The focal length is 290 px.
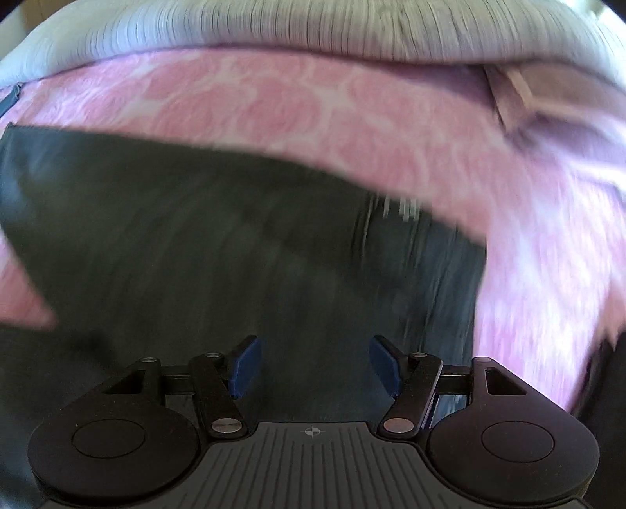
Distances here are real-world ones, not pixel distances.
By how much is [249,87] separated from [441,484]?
445 millimetres

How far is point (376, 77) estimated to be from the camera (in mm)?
364

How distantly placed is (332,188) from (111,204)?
237 millimetres

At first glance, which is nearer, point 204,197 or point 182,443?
point 182,443

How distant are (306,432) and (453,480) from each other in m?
0.032

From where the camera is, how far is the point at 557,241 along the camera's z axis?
289 mm

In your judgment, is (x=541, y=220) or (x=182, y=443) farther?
(x=541, y=220)

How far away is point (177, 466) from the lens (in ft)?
0.141

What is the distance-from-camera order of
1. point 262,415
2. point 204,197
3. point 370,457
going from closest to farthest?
1. point 370,457
2. point 262,415
3. point 204,197

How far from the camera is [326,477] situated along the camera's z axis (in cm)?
4.4

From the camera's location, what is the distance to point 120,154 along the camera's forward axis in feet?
0.941

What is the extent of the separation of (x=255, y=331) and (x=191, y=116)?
0.289 m

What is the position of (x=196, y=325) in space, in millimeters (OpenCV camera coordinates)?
(-86, 39, 213)

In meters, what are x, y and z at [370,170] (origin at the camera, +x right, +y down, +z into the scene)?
(0.066, -0.111, 0.292)

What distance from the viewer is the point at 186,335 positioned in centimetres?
20.9

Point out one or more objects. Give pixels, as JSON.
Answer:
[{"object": "pale lilac cloth", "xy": [548, 102]}, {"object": "grey-and-white striped duvet", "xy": [313, 27]}]

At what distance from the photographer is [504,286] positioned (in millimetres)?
253

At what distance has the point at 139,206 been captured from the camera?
0.257 metres
